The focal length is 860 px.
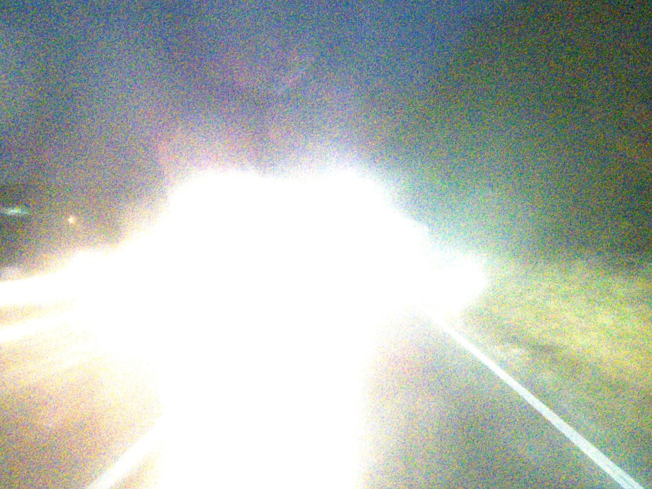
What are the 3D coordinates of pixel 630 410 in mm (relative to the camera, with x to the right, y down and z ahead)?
(2934, 1527, 8094)

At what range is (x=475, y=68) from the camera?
37.2 metres

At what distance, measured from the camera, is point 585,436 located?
693 centimetres

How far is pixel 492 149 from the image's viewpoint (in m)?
36.5

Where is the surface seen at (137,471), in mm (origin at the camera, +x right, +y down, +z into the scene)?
(-1304, 1497, 6028)

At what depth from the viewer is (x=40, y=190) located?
108ft

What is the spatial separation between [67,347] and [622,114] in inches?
532

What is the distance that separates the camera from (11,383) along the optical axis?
31.6ft

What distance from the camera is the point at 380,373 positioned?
1024cm

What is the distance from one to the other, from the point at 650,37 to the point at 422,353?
339 inches

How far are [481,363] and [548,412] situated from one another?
350 cm

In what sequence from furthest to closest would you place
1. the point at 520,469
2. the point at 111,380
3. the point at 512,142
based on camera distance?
the point at 512,142 > the point at 111,380 > the point at 520,469

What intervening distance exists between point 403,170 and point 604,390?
4621 cm

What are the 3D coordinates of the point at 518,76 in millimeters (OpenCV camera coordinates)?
(6983, -5798, 30648)

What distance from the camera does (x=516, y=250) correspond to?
27006mm

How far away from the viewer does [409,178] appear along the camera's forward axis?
180 feet

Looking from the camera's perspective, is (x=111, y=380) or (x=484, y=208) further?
(x=484, y=208)

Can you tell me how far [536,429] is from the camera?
24.1 ft

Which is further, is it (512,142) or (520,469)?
(512,142)

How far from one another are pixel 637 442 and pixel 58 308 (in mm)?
14156

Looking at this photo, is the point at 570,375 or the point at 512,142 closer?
the point at 570,375

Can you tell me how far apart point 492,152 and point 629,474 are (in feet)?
104

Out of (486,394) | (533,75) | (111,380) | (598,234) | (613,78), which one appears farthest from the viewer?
(533,75)
